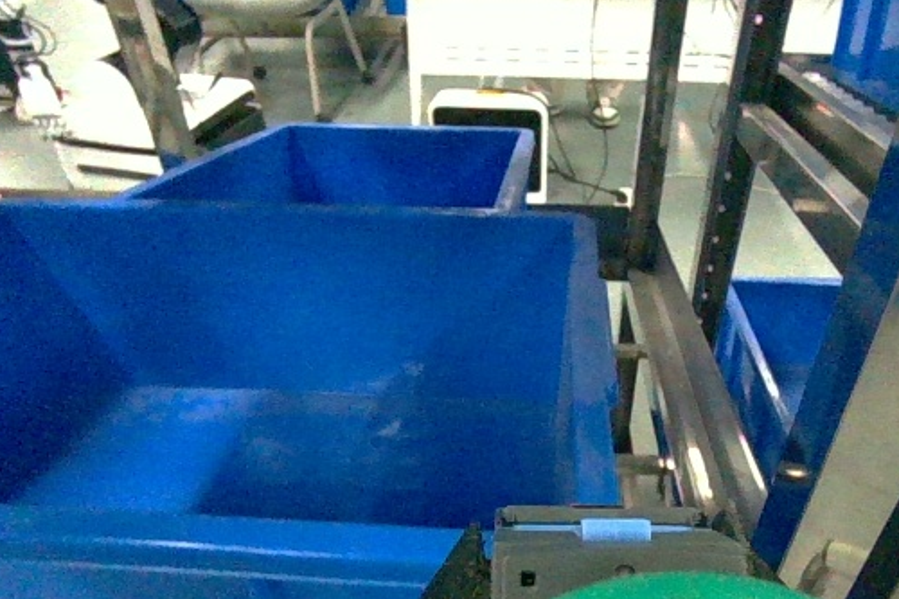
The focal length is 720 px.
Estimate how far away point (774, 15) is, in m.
0.816
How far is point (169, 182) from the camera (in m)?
0.696
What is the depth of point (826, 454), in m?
0.282
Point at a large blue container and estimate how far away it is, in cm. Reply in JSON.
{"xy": [331, 164], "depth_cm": 102.2}
